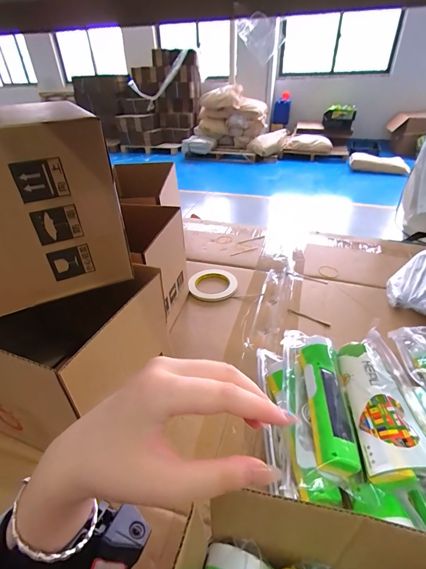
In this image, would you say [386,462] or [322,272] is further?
[322,272]

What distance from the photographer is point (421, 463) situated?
28.8cm

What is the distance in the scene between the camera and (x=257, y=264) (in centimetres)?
75.3

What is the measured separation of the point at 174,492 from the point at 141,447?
0.101 ft

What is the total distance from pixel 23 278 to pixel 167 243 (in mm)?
238

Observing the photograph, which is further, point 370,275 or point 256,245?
point 256,245

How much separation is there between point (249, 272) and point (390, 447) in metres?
0.47

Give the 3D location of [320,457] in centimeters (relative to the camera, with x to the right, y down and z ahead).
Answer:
(11.5, 18.5, 32.0)

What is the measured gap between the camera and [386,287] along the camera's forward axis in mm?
651

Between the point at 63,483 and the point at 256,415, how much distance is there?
121 millimetres

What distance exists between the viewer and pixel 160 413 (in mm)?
169

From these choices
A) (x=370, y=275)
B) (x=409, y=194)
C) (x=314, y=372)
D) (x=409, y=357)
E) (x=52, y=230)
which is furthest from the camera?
(x=409, y=194)

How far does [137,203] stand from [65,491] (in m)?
0.49

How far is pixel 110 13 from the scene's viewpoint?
0.44m

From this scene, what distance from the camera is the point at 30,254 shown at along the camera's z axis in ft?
0.98

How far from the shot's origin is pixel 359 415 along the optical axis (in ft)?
1.15

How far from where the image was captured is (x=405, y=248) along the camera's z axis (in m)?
0.84

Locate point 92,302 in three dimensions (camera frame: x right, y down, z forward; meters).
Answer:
(-0.141, 0.021, 0.349)

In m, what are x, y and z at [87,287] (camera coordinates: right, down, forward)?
(-0.143, 0.004, 0.341)

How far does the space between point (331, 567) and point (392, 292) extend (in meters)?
0.53

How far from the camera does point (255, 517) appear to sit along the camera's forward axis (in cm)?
20.1

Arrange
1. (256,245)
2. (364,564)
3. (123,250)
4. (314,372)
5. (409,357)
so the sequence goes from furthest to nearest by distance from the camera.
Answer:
(256,245) → (409,357) → (314,372) → (123,250) → (364,564)

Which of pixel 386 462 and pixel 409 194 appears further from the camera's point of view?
pixel 409 194
